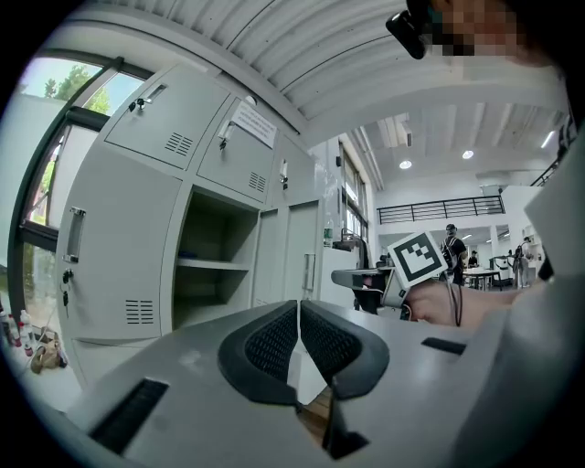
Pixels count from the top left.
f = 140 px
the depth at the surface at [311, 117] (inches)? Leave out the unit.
56.5
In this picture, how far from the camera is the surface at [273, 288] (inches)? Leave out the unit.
15.1
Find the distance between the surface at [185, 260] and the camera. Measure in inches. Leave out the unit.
13.5
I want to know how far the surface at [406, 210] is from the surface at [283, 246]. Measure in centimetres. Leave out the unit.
660.4
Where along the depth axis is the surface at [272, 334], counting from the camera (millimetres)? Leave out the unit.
68
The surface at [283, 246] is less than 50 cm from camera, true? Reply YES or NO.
YES
